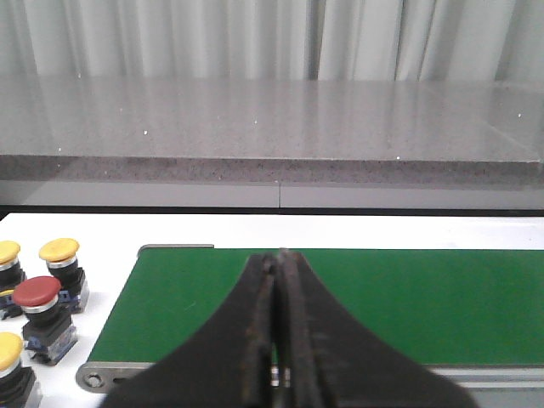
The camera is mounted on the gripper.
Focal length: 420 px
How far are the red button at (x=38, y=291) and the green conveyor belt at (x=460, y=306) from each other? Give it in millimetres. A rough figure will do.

The distance is about 366 mm.

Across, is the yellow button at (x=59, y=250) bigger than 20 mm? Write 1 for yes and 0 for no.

1

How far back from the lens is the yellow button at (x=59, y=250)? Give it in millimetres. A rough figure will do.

Around 421 mm.

